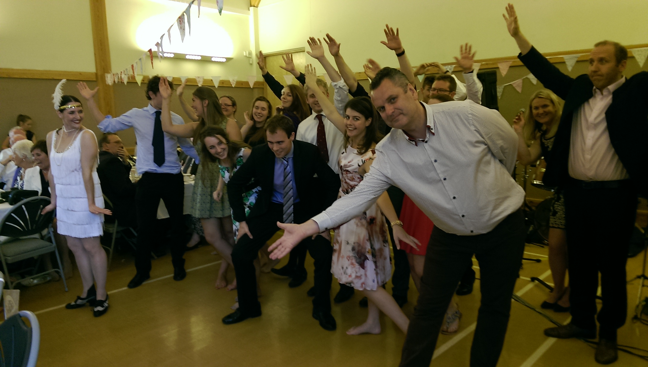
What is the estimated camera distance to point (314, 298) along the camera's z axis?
3.22m

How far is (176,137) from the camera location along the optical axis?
393 cm

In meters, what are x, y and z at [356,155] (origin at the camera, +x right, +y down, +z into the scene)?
(0.21, -0.18, 2.72)

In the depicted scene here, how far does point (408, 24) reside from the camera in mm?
7559

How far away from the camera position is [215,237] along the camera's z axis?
3.67 meters

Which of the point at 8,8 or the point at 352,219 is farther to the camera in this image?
the point at 8,8

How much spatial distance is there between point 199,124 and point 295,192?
1.30m

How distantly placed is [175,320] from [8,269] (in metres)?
2.17

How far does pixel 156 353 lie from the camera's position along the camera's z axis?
271 centimetres

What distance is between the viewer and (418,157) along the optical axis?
73.1 inches

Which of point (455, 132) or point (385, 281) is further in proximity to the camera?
point (385, 281)

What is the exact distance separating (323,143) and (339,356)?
64.1 inches

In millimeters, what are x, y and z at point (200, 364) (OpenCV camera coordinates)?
(-745, 1095, 2564)

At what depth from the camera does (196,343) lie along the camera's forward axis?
2818 millimetres

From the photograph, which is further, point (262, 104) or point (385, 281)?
point (262, 104)

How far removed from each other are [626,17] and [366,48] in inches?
168

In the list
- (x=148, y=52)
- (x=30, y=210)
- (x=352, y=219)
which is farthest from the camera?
(x=148, y=52)

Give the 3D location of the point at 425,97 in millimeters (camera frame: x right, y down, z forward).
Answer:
(832, -704, 3467)

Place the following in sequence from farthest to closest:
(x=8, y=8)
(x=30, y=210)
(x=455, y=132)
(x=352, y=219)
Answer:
(x=8, y=8) > (x=30, y=210) > (x=352, y=219) > (x=455, y=132)

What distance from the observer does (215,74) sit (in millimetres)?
10016

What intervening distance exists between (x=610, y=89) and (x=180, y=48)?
866 centimetres

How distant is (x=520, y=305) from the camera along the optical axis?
3291 mm

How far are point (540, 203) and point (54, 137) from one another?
473 cm
